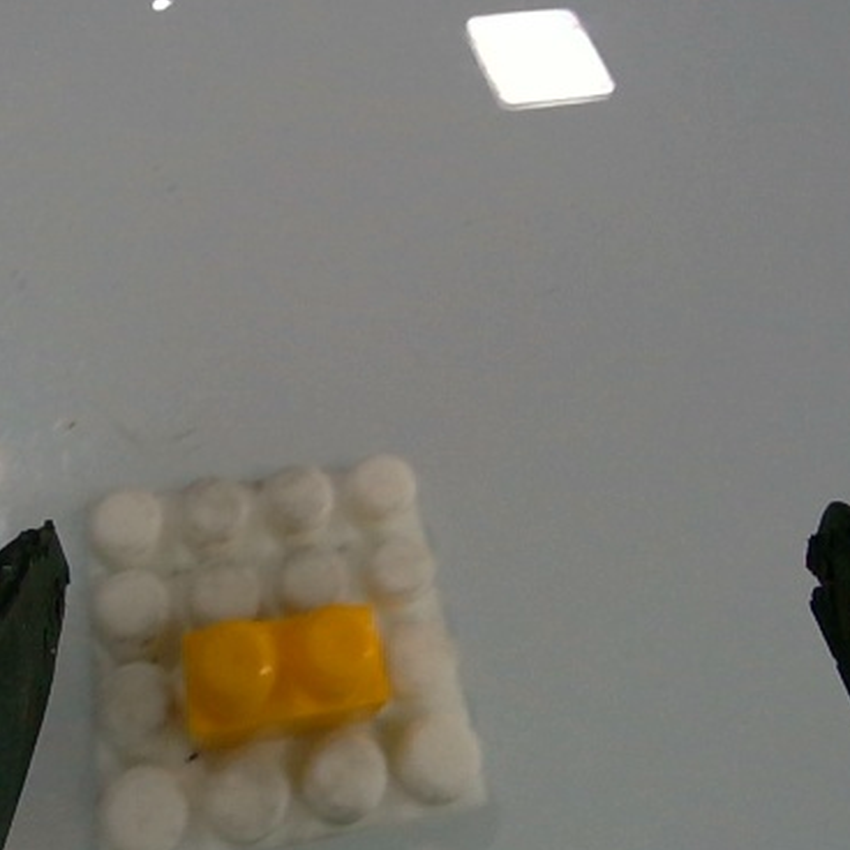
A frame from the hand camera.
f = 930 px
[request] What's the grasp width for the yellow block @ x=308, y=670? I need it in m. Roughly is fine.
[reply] 0.03 m
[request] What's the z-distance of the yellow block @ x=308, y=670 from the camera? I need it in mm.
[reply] Approximately 274 mm.
